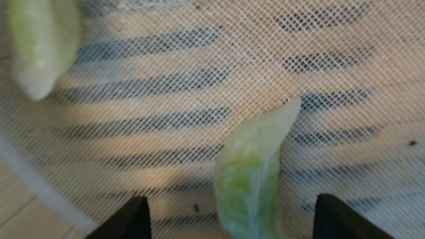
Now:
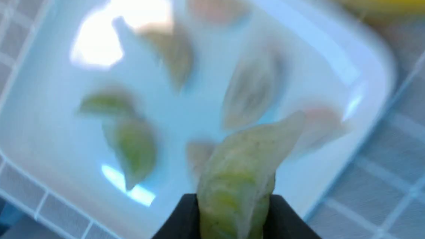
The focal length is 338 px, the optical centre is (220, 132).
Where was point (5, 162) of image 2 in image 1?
out of view
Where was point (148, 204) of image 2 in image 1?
out of view
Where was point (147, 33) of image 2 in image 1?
out of view
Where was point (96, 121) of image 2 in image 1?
out of view
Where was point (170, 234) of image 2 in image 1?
on the gripper
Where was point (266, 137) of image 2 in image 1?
moved
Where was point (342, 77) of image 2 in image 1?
out of view
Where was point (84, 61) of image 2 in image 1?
out of view
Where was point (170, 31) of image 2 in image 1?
out of view
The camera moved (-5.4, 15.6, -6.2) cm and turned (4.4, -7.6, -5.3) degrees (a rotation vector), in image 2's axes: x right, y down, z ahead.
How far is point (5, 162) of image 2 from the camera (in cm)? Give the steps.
Match in image 1: out of view, so can't triangulate
Depth by eye ≈ 30.4 cm
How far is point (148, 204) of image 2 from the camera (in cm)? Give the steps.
Match in image 1: out of view, so can't triangulate
Depth by eye ≈ 27.9 cm
